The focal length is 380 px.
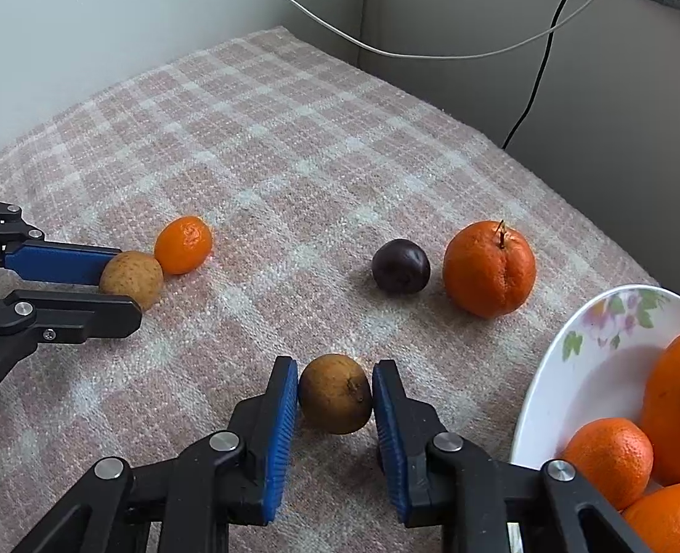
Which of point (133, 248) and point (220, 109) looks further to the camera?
point (220, 109)

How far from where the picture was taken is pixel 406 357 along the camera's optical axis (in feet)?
0.49

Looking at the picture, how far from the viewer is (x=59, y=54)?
0.692 feet

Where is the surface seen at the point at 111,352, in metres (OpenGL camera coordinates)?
(-0.097, -0.033, -0.137)

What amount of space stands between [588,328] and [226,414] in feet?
0.48

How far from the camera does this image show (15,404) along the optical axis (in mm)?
115

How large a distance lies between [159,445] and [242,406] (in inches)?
2.11

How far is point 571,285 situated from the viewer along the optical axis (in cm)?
17.6

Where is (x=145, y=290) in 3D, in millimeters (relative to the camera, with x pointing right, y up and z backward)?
(-80, -6, -142)

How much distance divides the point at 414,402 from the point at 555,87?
0.32 metres

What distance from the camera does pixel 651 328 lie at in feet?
0.44

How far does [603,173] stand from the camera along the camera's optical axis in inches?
11.10

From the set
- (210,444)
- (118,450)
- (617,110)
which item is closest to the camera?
(210,444)

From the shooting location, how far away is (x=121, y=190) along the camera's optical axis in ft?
0.63

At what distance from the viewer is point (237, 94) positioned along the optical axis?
0.26 meters

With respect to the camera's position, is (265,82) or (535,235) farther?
(265,82)

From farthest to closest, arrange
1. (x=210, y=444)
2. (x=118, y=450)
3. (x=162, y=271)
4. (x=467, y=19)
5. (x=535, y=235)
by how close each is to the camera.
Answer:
(x=467, y=19) > (x=535, y=235) > (x=162, y=271) > (x=118, y=450) > (x=210, y=444)

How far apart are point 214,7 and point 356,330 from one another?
0.34 m

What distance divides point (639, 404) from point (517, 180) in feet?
0.50

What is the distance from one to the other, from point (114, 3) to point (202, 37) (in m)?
0.10

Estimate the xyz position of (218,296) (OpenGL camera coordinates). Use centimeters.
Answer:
(-5.3, -0.9, -16.0)

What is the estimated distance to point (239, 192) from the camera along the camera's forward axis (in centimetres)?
19.7

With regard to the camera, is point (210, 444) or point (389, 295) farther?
point (389, 295)
